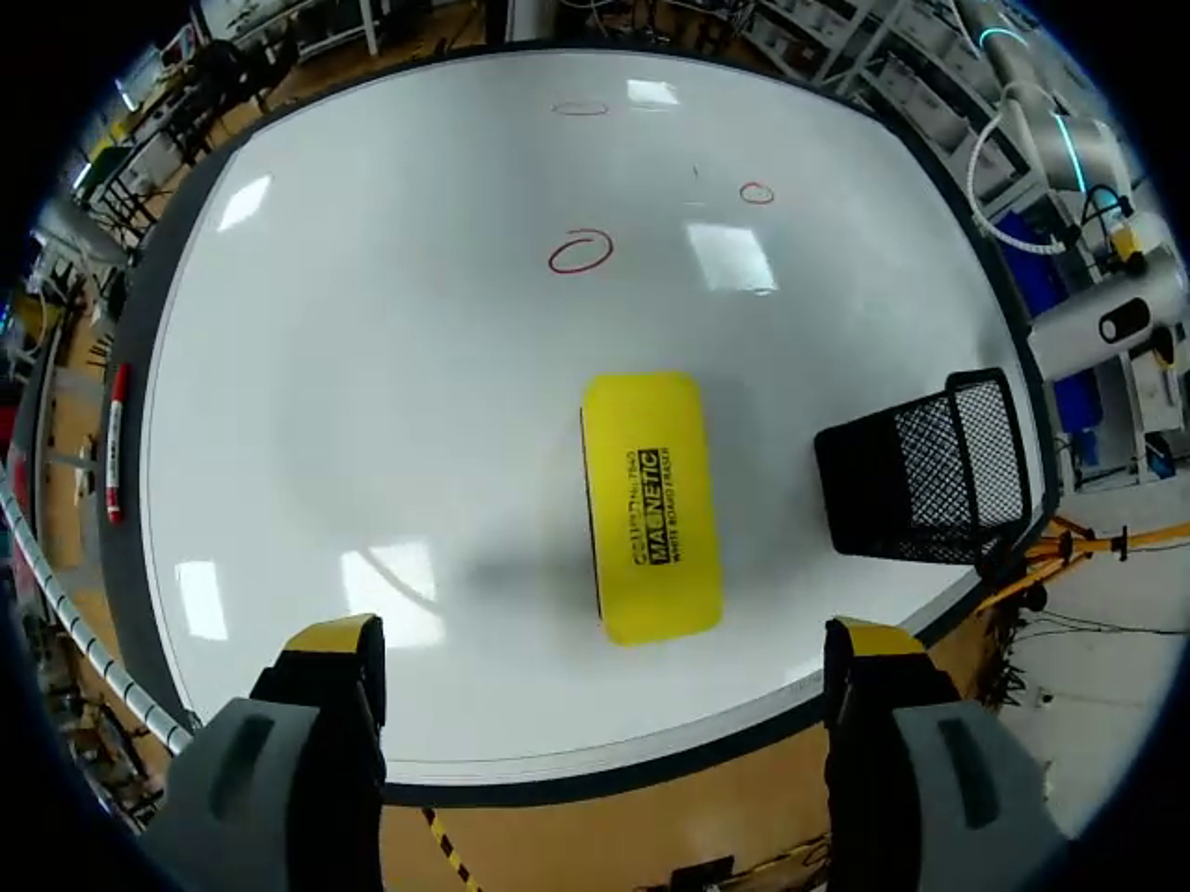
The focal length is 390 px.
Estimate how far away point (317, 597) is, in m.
0.149
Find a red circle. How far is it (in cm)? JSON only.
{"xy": [608, 246], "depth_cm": 19.9}
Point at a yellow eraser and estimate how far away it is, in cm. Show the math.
Position in the image: (659, 577)
Endpoints: (589, 512), (711, 500)
Size in pixels = √((711 - 589)² + (512 - 500)²) = 123 px
Real size ≈ 5.0 cm
Distance = focal length × real size / size in pixels = 390 × 5.0 / 123 = 15.9 cm
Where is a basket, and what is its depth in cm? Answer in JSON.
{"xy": [939, 515], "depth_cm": 12.3}
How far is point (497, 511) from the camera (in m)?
0.170
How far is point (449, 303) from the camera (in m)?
0.182
